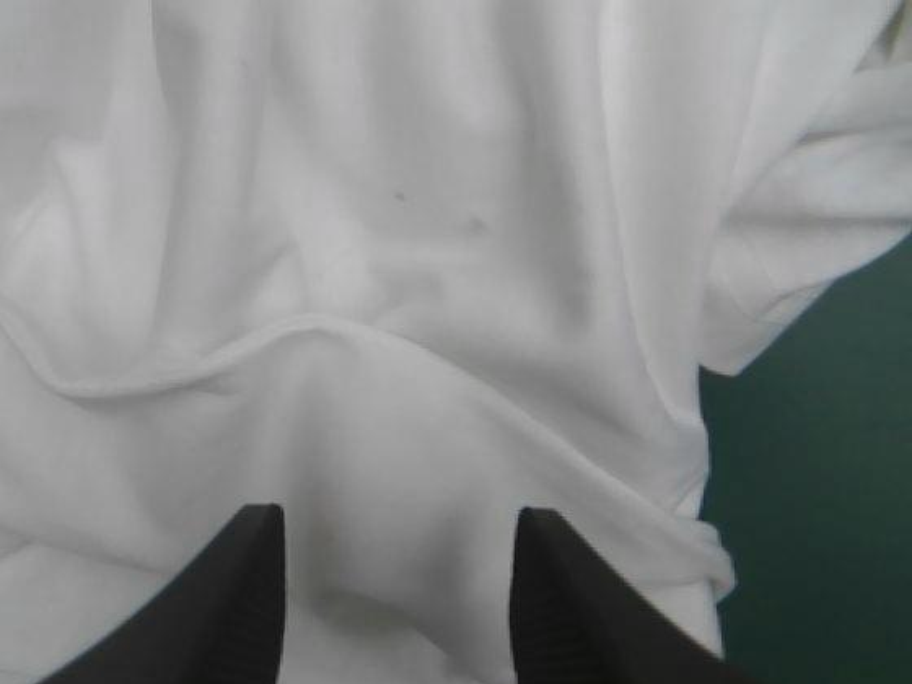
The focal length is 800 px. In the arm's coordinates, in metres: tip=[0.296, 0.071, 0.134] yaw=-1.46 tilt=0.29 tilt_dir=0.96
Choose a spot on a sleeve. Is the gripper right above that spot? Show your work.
Sleeve: pixel (831, 204)
Spot straight below the gripper: (444, 468)
Gap right in the image ≈ 0.071 m
Gap up in the image ≈ 0.056 m
Image right, in the arm's axes = (cos(yaw), sin(yaw)) = (cos(-1.46), sin(-1.46)) = (0.111, -0.994)
Image up, in the arm's axes = (-sin(yaw), cos(yaw)) = (0.994, 0.111)
Move = gap right × image right + gap up × image up = 0.071 × (0.111, -0.994) + 0.056 × (0.994, 0.111) = (0.064, -0.064) m
New position = tip + move = (0.296, 0.071) + (0.064, -0.064) = (0.360, 0.007) m
Length of the move = √(0.064² + (-0.064)²) = 0.091 m
Lined up (within 0.02 m)? 0.091 ≥ 0.02, so no
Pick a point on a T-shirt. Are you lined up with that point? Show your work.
T-shirt: pixel (393, 269)
Spot straight below the gripper: (444, 468)
Gap right in the image ≈ -0.013 m
Gap up in the image ≈ 0.041 m
Image right, in the arm's axes = (cos(yaw), sin(yaw)) = (cos(-1.46), sin(-1.46)) = (0.111, -0.994)
Image up, in the arm's axes = (-sin(yaw), cos(yaw)) = (0.994, 0.111)
Move = gap right × image right + gap up × image up = -0.013 × (0.111, -0.994) + 0.041 × (0.994, 0.111) = (0.039, 0.017) m
New position = tip + move = (0.296, 0.071) + (0.039, 0.017) = (0.335, 0.088) m
Length of the move = √(0.039² + 0.017²) = 0.043 m
Lined up (within 0.02 m)? 0.043 ≥ 0.02, so no
